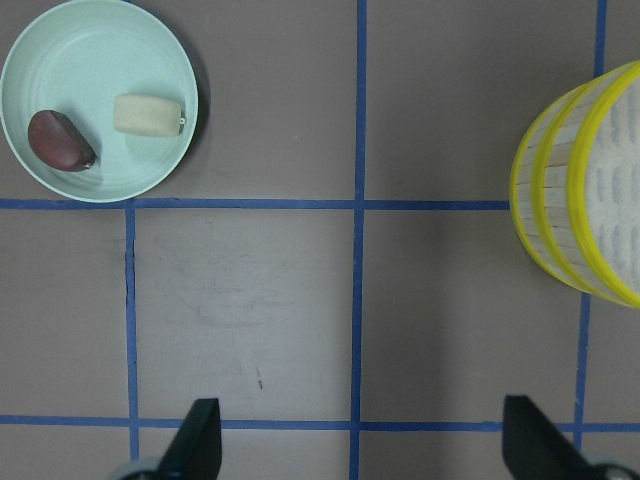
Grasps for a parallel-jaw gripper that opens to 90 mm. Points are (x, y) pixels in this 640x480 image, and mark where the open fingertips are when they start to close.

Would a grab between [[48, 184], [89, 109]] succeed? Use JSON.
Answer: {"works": false, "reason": "blocked"}

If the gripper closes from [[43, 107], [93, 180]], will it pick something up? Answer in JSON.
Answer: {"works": true}

